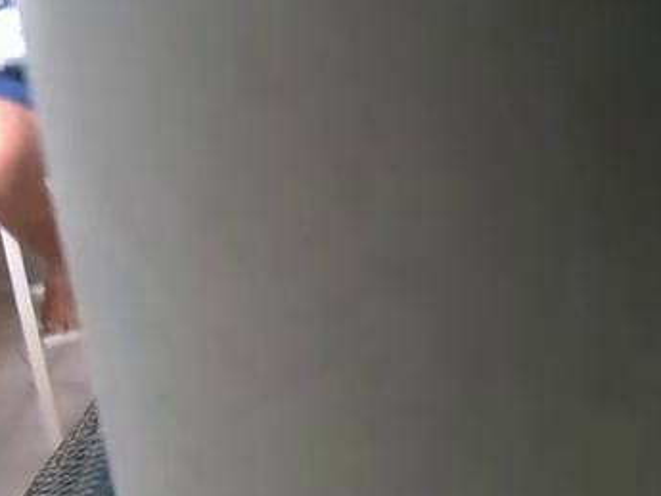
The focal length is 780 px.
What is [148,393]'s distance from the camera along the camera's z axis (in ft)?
0.198

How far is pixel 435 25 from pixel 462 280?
1.6 cm

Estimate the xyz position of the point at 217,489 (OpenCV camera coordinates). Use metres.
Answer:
(-0.008, 0.018, 0.059)

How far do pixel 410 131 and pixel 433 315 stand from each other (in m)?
0.012

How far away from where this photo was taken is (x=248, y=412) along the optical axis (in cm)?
5.6

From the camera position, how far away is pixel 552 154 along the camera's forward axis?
4.9cm

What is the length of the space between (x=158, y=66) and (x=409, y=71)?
17 mm

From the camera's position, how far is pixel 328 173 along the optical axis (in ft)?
0.166

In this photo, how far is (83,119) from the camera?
57 mm

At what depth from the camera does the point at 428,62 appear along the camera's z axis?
49 mm

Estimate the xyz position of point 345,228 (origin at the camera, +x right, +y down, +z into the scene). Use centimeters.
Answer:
(0.1, -0.1, 5.1)

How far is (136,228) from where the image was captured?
5.7 centimetres

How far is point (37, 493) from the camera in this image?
0.225 ft

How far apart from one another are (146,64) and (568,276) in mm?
31

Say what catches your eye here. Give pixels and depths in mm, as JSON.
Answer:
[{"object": "leg", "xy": [455, 223], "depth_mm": 50}]
